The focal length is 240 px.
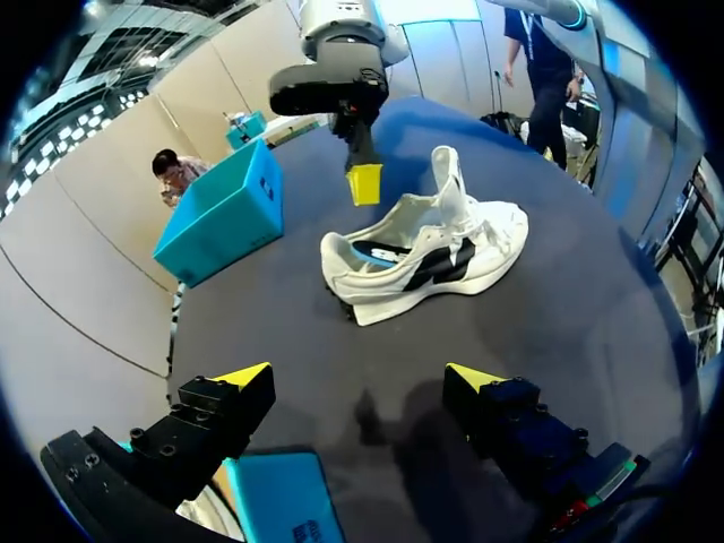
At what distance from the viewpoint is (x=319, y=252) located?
1.378ft

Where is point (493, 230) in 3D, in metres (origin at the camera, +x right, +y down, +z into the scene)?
(0.160, -0.056, 0.251)

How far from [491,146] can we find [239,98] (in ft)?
7.894

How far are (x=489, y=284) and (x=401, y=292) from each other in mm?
120

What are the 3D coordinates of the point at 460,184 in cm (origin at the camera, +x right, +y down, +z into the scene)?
(9.5, -8.7, 20.0)

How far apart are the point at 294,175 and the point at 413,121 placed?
0.422m

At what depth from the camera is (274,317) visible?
0.369 m

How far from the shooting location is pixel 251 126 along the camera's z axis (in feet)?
4.666

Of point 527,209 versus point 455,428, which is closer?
point 455,428

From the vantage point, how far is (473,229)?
0.244 meters

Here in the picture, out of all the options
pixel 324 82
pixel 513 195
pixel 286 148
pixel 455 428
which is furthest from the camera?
pixel 286 148

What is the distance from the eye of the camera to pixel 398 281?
0.254 m

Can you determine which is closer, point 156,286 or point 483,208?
point 483,208

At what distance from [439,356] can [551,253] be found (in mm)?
235

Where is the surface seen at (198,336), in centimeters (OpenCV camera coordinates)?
(-33.4, 12.3, 40.3)

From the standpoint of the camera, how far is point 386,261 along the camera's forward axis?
258 millimetres

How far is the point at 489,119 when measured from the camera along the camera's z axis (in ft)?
5.678

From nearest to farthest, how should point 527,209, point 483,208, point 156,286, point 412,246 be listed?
point 483,208, point 412,246, point 527,209, point 156,286

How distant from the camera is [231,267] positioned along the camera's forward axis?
1.601ft

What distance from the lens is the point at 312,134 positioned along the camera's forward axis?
84.7 cm

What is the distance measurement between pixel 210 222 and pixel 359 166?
358mm

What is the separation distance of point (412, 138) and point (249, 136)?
1514 mm

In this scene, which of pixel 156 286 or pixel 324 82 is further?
pixel 156 286
